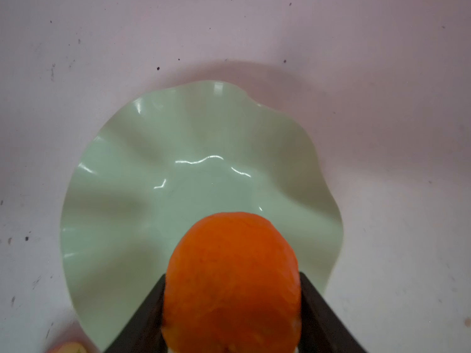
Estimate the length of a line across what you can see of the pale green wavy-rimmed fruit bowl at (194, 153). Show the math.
Physical size ≈ 22.2 cm
Opposite edges: (61, 238), (319, 169)
Apparent size = √((319 − 61)² + (238 − 169)²) = 267 px
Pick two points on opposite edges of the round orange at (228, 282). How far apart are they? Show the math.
Physical size ≈ 4.8 cm
Opposite edges: (165, 282), (299, 282)
Apparent size = 299 − 165 = 134 px
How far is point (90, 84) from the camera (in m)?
0.267
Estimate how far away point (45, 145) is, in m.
0.266
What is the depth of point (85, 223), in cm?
19.1
